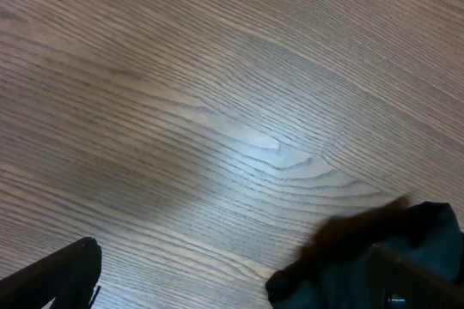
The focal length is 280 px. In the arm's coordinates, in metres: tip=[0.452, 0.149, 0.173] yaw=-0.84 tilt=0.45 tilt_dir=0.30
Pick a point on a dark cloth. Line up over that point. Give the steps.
Dark cloth: pixel (318, 283)
Going straight down, the gripper lands at: (197, 180)
Offset right in the picture ≈ 0.123 m
Offset up in the picture ≈ -0.108 m
Picture right, in the arm's axes = (cos(yaw), sin(yaw)) = (cos(-0.84), sin(-0.84)) = (0.667, -0.745)
Picture up, in the arm's axes = (-sin(yaw), cos(yaw)) = (0.745, 0.667)
Move = offset right × picture right + offset up × picture up = 0.123 × (0.667, -0.745) + (-0.108) × (0.745, 0.667) = (0.002, -0.164) m
New position = tip + move = (0.452, 0.149) + (0.002, -0.164) = (0.454, -0.015) m
Length of the move = √(0.002² + (-0.164)²) = 0.164 m
Lined up before moving (within 0.02 m)? 0.164 ≥ 0.02, so no
